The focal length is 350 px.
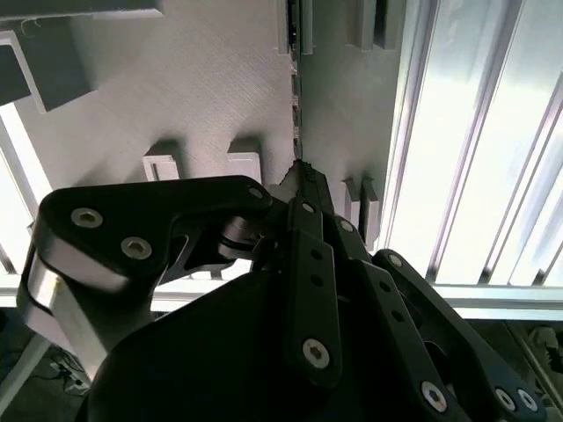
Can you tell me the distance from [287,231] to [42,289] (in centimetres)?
6.5

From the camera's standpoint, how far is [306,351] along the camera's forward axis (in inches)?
2.58

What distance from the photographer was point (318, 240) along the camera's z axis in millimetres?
105

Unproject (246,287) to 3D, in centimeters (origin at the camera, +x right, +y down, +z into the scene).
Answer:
(-0.8, 1.9, 8.3)

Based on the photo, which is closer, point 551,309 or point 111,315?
point 111,315

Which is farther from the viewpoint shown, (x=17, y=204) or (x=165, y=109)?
(x=17, y=204)

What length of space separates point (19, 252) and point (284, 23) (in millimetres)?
252

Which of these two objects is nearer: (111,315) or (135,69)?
(111,315)

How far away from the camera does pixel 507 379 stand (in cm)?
8.6

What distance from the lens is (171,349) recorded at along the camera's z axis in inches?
2.45

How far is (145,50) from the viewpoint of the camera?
173 mm

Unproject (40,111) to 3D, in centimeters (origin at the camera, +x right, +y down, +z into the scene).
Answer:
(-10.6, -4.3, 15.3)

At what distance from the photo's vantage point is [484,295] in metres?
0.263

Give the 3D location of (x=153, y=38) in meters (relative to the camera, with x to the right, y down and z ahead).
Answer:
(-0.062, -0.084, 0.170)

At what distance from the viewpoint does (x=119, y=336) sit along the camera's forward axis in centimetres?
7.0

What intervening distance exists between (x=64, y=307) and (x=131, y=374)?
3.1 cm

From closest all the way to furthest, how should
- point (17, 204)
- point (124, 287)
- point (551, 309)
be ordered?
point (124, 287) < point (17, 204) < point (551, 309)

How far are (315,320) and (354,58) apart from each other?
14.3cm

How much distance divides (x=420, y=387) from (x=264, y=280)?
0.041 meters

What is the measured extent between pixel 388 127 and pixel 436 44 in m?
0.046

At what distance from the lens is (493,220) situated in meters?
0.226

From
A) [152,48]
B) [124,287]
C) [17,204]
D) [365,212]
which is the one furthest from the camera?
[17,204]

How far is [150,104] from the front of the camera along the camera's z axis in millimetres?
187
